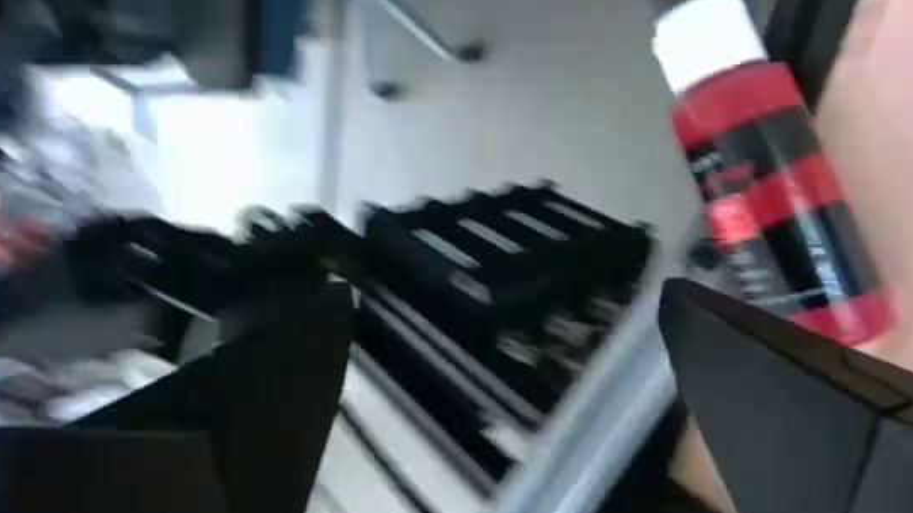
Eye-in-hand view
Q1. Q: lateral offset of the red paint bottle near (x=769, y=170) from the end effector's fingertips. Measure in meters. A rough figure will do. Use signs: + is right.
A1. 0.07

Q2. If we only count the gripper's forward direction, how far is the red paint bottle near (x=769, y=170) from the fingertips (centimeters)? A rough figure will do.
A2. 4

